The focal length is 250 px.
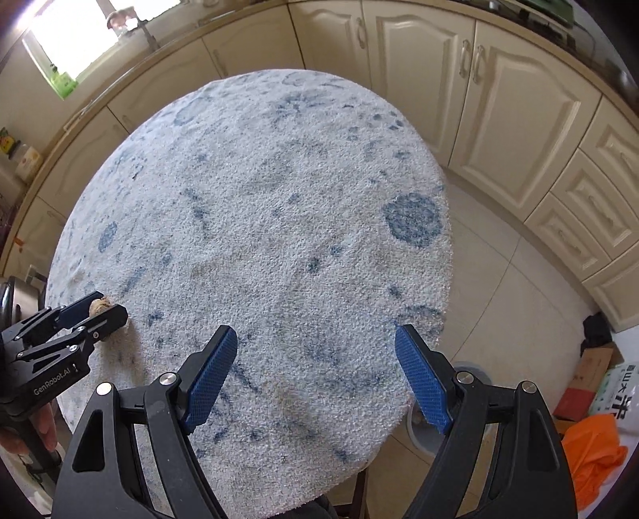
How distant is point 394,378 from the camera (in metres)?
0.11

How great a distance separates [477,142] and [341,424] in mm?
936

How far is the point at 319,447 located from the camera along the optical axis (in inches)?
3.93

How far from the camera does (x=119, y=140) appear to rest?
0.63m

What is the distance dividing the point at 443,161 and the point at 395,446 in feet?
3.53

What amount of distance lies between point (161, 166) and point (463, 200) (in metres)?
1.05

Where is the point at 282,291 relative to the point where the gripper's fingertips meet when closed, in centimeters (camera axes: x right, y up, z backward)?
(-1.9, 2.0, -1.0)

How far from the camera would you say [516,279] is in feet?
2.33

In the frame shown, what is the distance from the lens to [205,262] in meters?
0.16

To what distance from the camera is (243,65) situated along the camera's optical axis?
0.77 meters

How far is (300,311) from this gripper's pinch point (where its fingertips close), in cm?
1.3

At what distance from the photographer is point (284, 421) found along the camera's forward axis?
0.358 ft

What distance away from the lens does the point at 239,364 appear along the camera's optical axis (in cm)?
12.7

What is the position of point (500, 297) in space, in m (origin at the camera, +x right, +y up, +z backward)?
(0.682, -0.130, -0.705)

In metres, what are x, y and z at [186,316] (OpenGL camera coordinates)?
(-0.085, -0.036, -0.146)

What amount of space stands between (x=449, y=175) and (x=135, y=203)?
1.08 meters

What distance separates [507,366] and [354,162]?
0.90 m

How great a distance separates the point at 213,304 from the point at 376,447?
4.99 inches

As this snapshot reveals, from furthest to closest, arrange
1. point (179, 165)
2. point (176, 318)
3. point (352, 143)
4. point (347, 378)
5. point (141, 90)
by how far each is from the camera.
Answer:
point (141, 90), point (179, 165), point (352, 143), point (176, 318), point (347, 378)

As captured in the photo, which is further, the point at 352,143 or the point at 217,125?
the point at 217,125

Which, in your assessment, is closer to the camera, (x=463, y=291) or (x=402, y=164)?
(x=402, y=164)

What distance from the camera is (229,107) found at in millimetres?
250

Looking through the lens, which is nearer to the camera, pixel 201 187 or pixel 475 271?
pixel 201 187

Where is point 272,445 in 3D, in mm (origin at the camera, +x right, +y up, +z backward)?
(-22, -99, -104)

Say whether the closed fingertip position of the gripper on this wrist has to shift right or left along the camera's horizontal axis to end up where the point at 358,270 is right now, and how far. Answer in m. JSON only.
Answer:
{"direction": "right", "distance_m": 0.024}

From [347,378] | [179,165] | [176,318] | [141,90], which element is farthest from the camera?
[141,90]

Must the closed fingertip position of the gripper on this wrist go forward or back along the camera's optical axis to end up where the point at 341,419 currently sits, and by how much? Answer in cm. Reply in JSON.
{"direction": "back", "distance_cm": 2.5}
